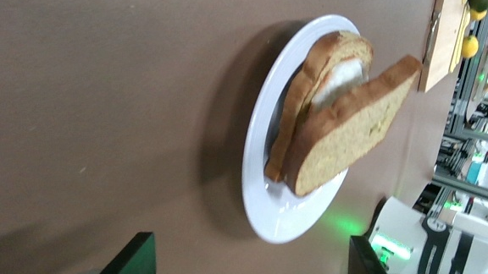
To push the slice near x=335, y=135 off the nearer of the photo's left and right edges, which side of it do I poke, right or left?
left

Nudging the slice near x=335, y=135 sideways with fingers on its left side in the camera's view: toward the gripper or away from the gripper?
away from the gripper

